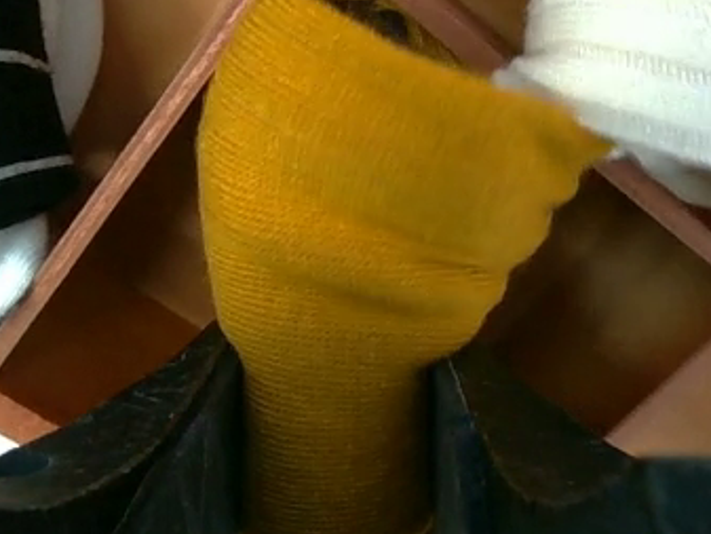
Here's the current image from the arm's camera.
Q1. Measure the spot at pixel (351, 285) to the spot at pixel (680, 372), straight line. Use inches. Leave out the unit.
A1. 2.4

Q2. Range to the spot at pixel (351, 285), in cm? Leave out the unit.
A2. 10.3

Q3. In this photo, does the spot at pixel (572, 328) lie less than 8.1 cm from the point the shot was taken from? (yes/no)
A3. no

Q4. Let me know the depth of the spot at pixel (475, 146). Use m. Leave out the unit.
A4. 0.095

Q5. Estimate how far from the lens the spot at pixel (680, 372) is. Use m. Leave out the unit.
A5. 0.132

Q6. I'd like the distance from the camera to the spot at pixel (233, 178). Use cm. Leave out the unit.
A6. 10.3

